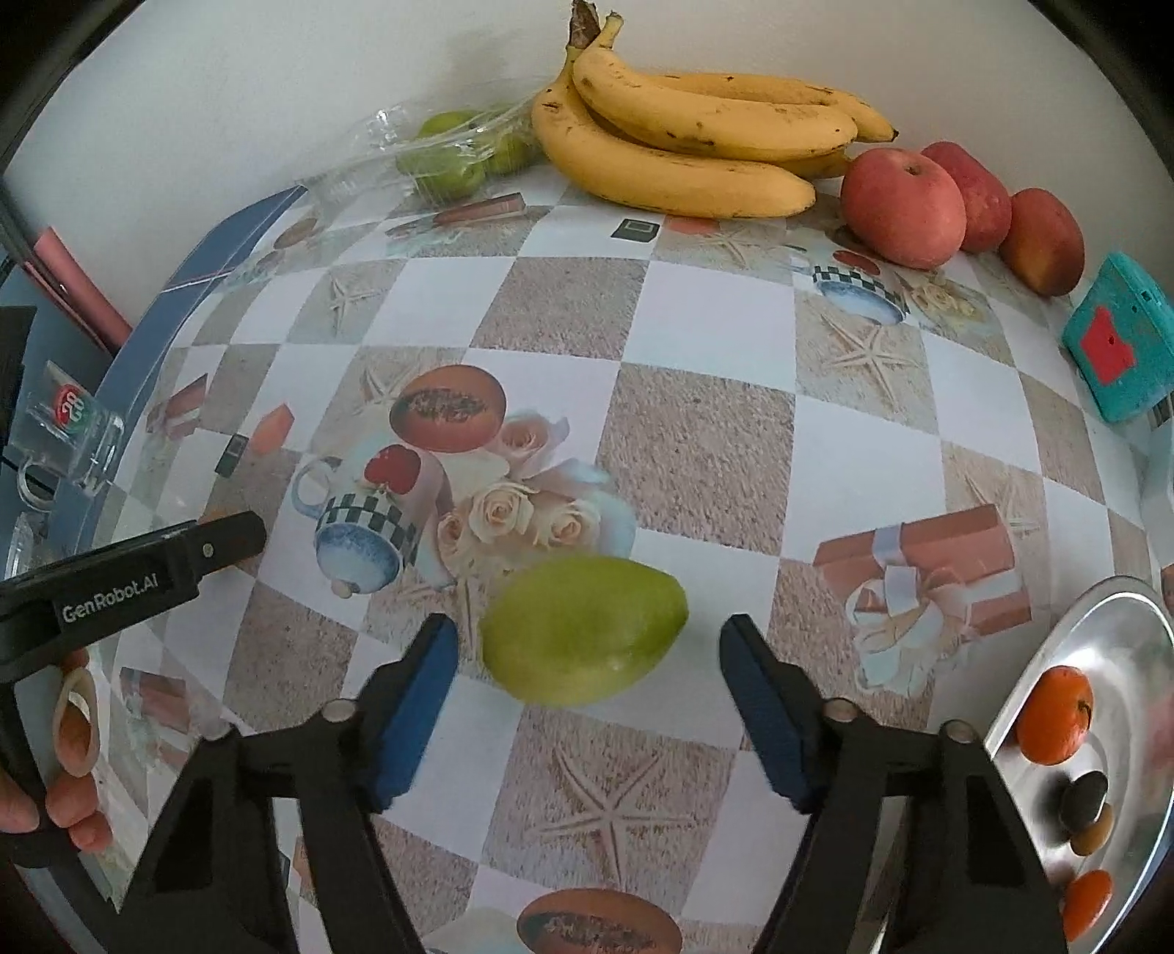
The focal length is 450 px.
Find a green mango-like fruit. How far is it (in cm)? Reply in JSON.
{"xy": [572, 630], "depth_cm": 10.3}
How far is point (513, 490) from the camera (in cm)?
15.5
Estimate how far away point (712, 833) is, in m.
0.10
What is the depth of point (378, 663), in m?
0.14
